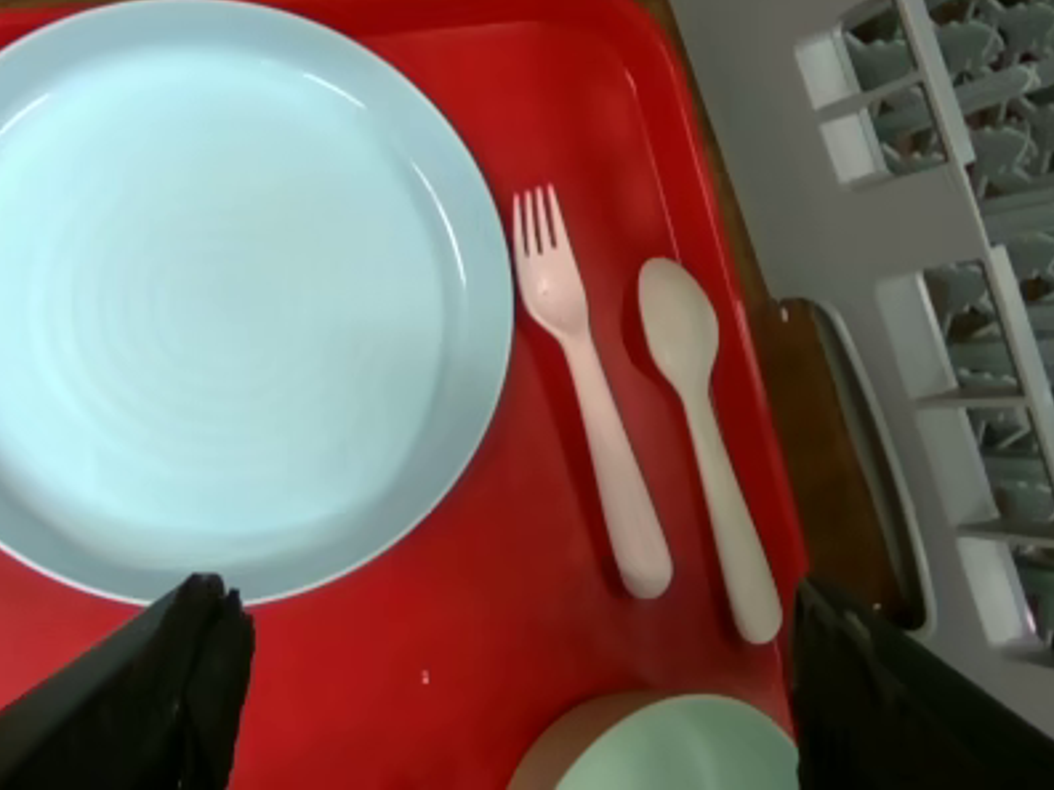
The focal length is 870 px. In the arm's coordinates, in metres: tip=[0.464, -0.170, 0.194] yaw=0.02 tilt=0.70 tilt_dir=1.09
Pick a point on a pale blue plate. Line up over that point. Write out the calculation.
Pale blue plate: pixel (187, 267)
Where the gripper would land: (276, 499)
Error right in the picture ≈ -0.032 m
Error up in the picture ≈ 0.073 m
Picture right, in the arm's axes = (cos(yaw), sin(yaw)) = (cos(0.02), sin(0.02)) = (1.000, 0.020)
Picture up, in the arm's axes = (-sin(yaw), cos(yaw)) = (-0.020, 1.000)
Move = error right * picture right + error up * picture up = -0.032 * (1.000, 0.020) + 0.073 * (-0.020, 1.000) = (-0.033, 0.072) m
Target = tip + move = (0.464, -0.170) + (-0.033, 0.072) = (0.431, -0.098) m
Distance to move = sqrt((-0.033)^2 + 0.072^2) = 0.079 m
Lined up already (within 0.02 m)? 0.079 >= 0.02, so no
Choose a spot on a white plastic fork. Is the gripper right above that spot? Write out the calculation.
White plastic fork: pixel (549, 280)
Where the gripper would land: (276, 499)
Error right in the picture ≈ 0.094 m
Error up in the picture ≈ 0.078 m
Picture right, in the arm's axes = (cos(yaw), sin(yaw)) = (cos(0.02), sin(0.02)) = (1.000, 0.020)
Picture up, in the arm's axes = (-sin(yaw), cos(yaw)) = (-0.020, 1.000)
Move = error right * picture right + error up * picture up = 0.094 * (1.000, 0.020) + 0.078 * (-0.020, 1.000) = (0.092, 0.080) m
Target = tip + move = (0.464, -0.170) + (0.092, 0.080) = (0.556, -0.090) m
Distance to move = sqrt(0.092^2 + 0.080^2) = 0.122 m
Lined up (within 0.02 m)? 0.122 >= 0.02, so no
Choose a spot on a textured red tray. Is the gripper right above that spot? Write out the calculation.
Textured red tray: pixel (424, 660)
Where the gripper would land: (276, 499)
Error right in the picture ≈ 0.052 m
Error up in the picture ≈ -0.055 m
Picture right, in the arm's axes = (cos(yaw), sin(yaw)) = (cos(0.02), sin(0.02)) = (1.000, 0.020)
Picture up, in the arm's axes = (-sin(yaw), cos(yaw)) = (-0.020, 1.000)
Move = error right * picture right + error up * picture up = 0.052 * (1.000, 0.020) + (-0.055) * (-0.020, 1.000) = (0.053, -0.054) m
Target = tip + move = (0.464, -0.170) + (0.053, -0.054) = (0.517, -0.224) m
Distance to move = sqrt(0.053^2 + (-0.054)^2) = 0.076 m
Lined up (within 0.02 m)? 0.076 >= 0.02, so no
